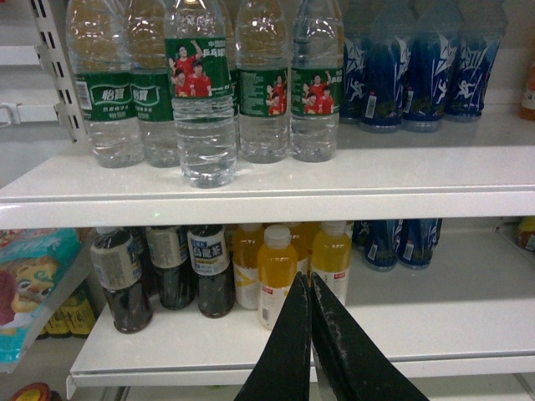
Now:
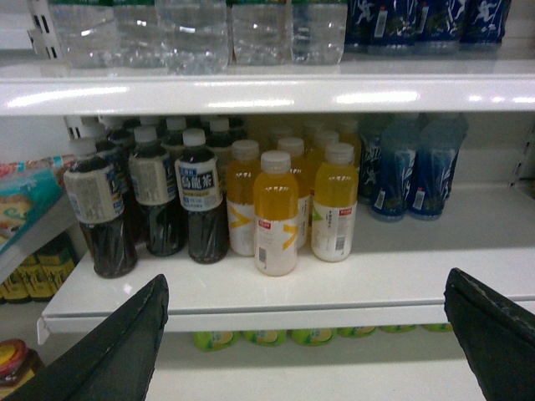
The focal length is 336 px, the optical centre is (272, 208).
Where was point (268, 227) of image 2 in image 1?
[271, 293]
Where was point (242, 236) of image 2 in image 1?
[247, 293]
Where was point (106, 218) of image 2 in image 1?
[127, 284]
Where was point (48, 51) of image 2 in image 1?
[70, 120]
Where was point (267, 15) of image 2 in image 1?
[269, 124]
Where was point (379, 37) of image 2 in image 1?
[369, 117]
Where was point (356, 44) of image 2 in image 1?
[350, 118]
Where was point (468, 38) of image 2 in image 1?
[451, 109]
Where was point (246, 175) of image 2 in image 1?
[250, 241]
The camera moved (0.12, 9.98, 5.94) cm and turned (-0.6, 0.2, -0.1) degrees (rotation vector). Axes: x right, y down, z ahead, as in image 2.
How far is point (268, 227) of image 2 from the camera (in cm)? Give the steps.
In image 1: (271, 293)
Lens distortion: small
Without the rotation = (271, 293) rotated by (0.6, -0.2, 0.1) degrees = (270, 289)
Parallax in y = 289 − 227 = 62 px
Pixels from centre = 289 − 208 = 81 px
Depth = (focal length × move down − pixels from centre × move ahead) / parallax = (336 × 9.98 − 81 × 5.94) / 62 = (3353.28 − 481.14) / 62 = 2872.14 / 62 = 46.3 cm
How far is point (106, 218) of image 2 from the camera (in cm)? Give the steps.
In image 1: (127, 284)
Lens distortion: small
Without the rotation = (127, 284) rotated by (0.6, -0.2, 0.1) degrees = (126, 280)
Parallax in y = 280 − 218 = 62 px
Pixels from centre = 280 − 208 = 72 px
Depth = (focal length × move down − pixels from centre × move ahead) / parallax = (336 × 9.98 − 72 × 5.94) / 62 = (3353.28 − 427.68) / 62 = 2925.6 / 62 = 47.2 cm
